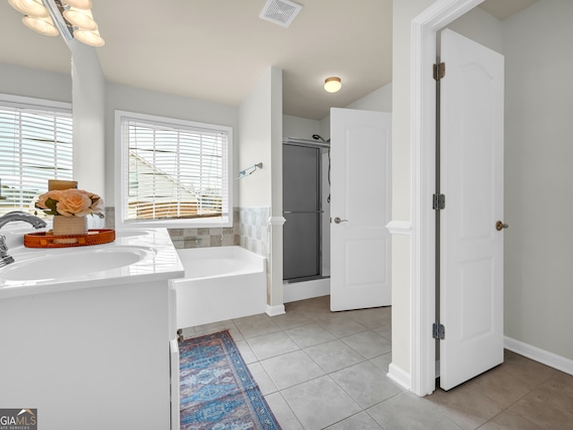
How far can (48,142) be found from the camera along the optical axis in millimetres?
1188

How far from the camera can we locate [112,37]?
222 centimetres

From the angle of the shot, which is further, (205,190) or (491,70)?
(205,190)

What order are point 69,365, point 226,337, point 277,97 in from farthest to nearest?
point 277,97 → point 226,337 → point 69,365

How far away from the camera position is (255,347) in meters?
2.04

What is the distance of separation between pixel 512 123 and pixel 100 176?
3483 millimetres

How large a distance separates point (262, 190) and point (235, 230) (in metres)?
0.98

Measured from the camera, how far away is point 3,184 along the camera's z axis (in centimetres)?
97

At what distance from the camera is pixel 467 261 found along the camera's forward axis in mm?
1564

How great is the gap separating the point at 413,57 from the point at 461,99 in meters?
0.37

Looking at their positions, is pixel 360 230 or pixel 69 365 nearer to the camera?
pixel 69 365

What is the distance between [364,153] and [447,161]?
1.27 metres

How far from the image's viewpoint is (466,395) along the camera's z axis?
147cm

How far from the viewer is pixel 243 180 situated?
352 centimetres

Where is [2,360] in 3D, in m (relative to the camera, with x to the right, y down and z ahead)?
(-0.62, 0.32, 0.62)

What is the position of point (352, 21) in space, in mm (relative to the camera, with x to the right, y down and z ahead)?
(487, -1412, 1993)

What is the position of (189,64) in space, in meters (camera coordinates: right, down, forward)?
(-0.92, -1.43, 2.65)

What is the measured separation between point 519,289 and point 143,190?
3705mm

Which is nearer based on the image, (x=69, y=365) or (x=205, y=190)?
(x=69, y=365)

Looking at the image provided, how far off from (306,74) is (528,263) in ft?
8.19

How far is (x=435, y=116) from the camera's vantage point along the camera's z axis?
1.51 m

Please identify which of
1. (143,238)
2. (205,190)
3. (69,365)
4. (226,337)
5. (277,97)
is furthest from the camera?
(205,190)

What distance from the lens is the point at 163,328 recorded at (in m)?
0.76
